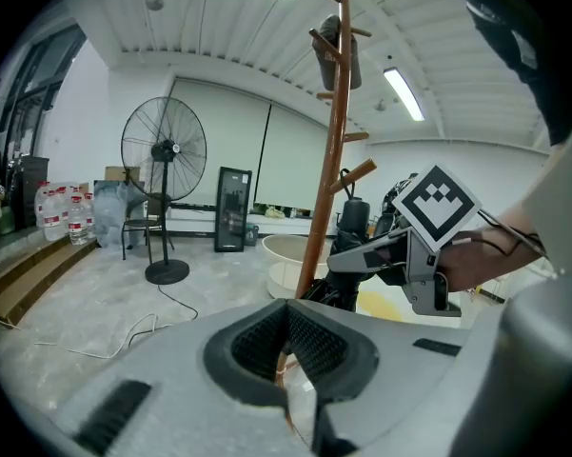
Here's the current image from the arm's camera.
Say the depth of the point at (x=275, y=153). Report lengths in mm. Approximately 2543 millimeters.
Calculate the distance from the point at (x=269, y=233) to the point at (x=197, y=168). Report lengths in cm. Somewhere around 181.4 centimeters.
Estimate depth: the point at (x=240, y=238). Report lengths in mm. Its depth is about 1854 millimeters.
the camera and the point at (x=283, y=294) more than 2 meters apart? No.
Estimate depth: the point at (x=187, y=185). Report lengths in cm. Looks like 103.5 centimeters.
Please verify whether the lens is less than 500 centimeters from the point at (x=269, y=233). Yes.
